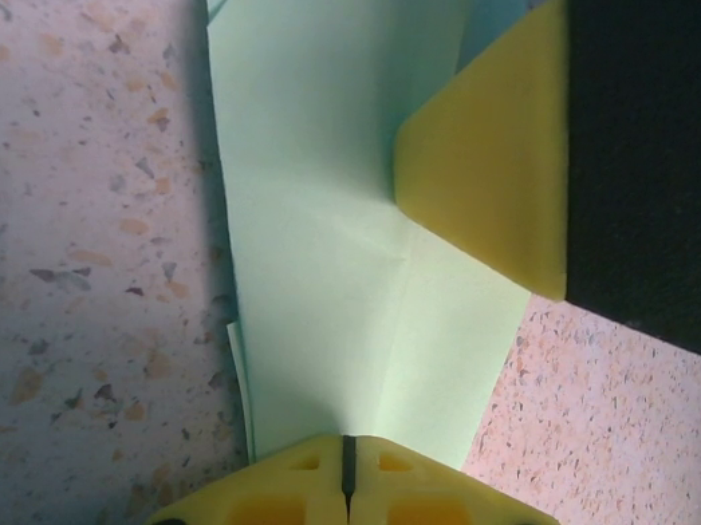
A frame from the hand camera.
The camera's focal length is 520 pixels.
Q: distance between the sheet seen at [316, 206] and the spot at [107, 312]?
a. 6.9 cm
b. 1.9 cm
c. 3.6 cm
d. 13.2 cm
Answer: c.
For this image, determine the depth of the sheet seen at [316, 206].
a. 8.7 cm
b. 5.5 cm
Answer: a.
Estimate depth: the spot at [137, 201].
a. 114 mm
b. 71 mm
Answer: b.
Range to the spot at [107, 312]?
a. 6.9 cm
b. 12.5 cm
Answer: a.
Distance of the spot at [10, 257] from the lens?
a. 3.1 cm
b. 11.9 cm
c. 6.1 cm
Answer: c.
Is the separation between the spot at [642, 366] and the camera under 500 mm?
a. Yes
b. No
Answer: a.
